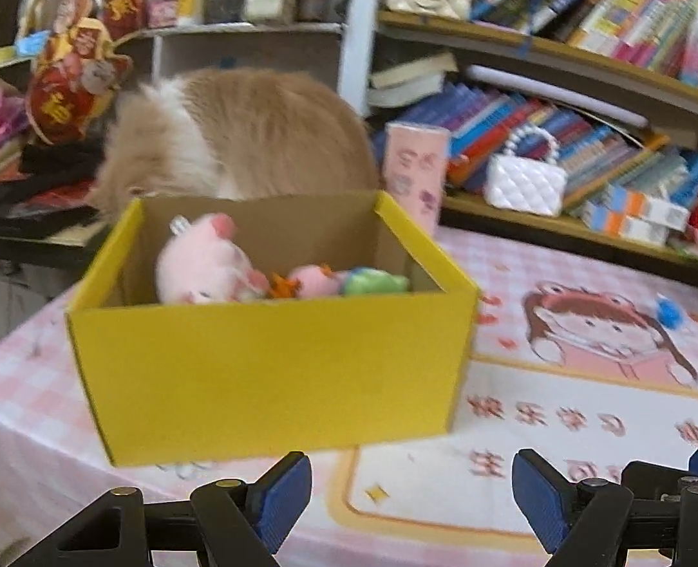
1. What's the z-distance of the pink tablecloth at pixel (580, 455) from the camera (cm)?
31.3 centimetres
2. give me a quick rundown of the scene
A yellow open-top box with a few small soft toys in it sits on a table with a pink checked cover. A tan and white cat is right behind it, and there are shelves full of books in the background. The gripper's two fingers show at the bottom of the view.
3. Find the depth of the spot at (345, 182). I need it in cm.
57.0 centimetres
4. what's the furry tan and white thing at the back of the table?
It looks like a cat with its head down.
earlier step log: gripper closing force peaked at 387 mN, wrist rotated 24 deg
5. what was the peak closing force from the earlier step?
387 mN
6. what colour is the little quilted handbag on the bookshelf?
The handbag is white.
